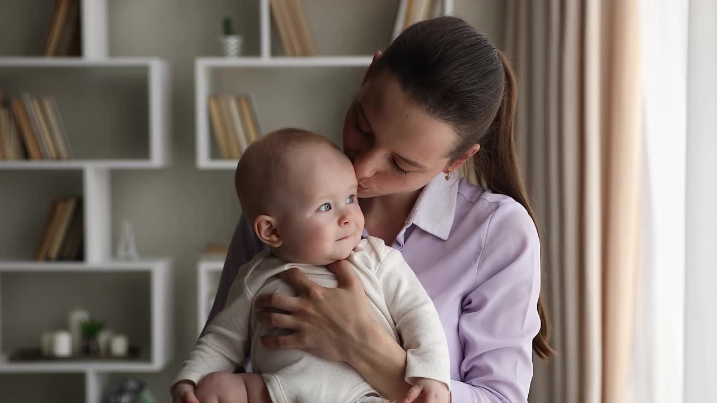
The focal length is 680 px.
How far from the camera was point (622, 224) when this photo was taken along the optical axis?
212 centimetres

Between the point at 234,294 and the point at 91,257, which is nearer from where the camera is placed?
the point at 234,294

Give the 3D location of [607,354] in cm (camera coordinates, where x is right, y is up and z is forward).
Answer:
(81, -49, 221)

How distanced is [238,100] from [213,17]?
489mm

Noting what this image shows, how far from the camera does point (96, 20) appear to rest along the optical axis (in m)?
3.01

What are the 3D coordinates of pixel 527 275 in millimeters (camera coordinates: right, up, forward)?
(329, -145, 1325)

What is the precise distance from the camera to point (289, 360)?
119 cm

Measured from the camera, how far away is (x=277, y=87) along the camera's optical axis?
321 cm

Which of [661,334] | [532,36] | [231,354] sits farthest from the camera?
[532,36]

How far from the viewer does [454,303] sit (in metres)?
1.35

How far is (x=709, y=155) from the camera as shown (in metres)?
1.65

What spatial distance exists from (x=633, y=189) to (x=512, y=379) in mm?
1025

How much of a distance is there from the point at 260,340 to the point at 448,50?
0.62 m

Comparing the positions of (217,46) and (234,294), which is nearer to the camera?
(234,294)

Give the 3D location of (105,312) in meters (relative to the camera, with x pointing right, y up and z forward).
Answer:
(-1.22, -0.53, 3.27)

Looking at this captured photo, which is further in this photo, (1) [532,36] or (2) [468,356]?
(1) [532,36]

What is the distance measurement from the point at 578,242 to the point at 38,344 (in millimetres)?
2535

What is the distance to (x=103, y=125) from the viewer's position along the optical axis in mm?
3203

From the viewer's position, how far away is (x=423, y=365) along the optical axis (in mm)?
1141

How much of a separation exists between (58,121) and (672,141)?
8.11 ft

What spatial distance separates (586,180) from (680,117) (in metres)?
0.47

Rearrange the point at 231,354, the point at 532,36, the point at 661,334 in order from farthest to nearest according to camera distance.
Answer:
1. the point at 532,36
2. the point at 661,334
3. the point at 231,354

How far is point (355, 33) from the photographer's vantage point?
3193 millimetres
